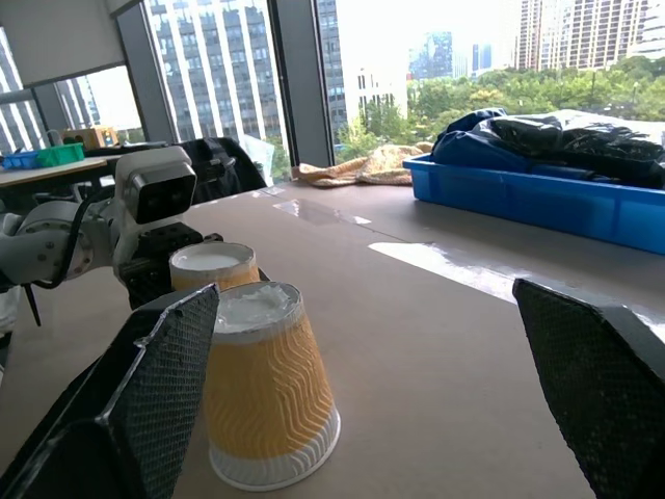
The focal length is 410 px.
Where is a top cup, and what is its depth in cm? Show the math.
Position in the image: (227, 264)
Opposite edges: (171, 271), (254, 260)
Apparent size = sqrt((254 - 171)^2 + (271 - 260)^2) = 84 px
Physical size ≈ 5.3 cm
Distance = focal length * physical size / apparent size = 410 * 5.3 / 84 = 25.9 cm
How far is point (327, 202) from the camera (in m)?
0.68
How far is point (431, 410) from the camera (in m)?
0.23
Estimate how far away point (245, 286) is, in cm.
23.1
